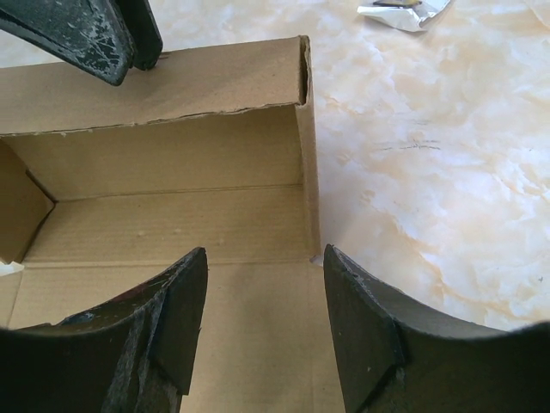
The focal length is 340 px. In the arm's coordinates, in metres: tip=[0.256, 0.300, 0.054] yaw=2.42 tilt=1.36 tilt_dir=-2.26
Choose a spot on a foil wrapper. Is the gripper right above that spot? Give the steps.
Foil wrapper: at (406, 17)
Spot straight below the gripper: (276, 279)
Offset right in the picture ≈ 0.095 m
Offset up in the picture ≈ 0.180 m
Picture right, in the arm's axes = (cos(yaw), sin(yaw)) = (cos(2.42), sin(2.42)) = (-0.751, 0.661)
Picture up, in the arm's axes = (-sin(yaw), cos(yaw)) = (-0.661, -0.751)
Move = offset right × picture right + offset up × picture up = 0.095 × (-0.751, 0.661) + 0.180 × (-0.661, -0.751) = (-0.190, -0.072) m
New position = tip + move = (0.256, 0.300) + (-0.190, -0.072) = (0.066, 0.228) m
Distance to move = √((-0.190)² + (-0.072)²) = 0.203 m
Lined up (within 0.02 m)? 0.203 ≥ 0.02, so no
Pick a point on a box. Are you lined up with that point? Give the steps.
Box: at (187, 157)
Spot straight below the gripper: (276, 279)
Offset right in the picture ≈ -0.045 m
Offset up in the picture ≈ 0.059 m
Picture right, in the arm's axes = (cos(yaw), sin(yaw)) = (cos(2.42), sin(2.42)) = (-0.751, 0.661)
Picture up, in the arm's axes = (-sin(yaw), cos(yaw)) = (-0.661, -0.751)
Move = offset right × picture right + offset up × picture up = -0.045 × (-0.751, 0.661) + 0.059 × (-0.661, -0.751) = (-0.005, -0.074) m
New position = tip + move = (0.256, 0.300) + (-0.005, -0.074) = (0.251, 0.226) m
Distance to move = √((-0.005)² + (-0.074)²) = 0.074 m
Lined up (within 0.02 m)? 0.074 ≥ 0.02, so no
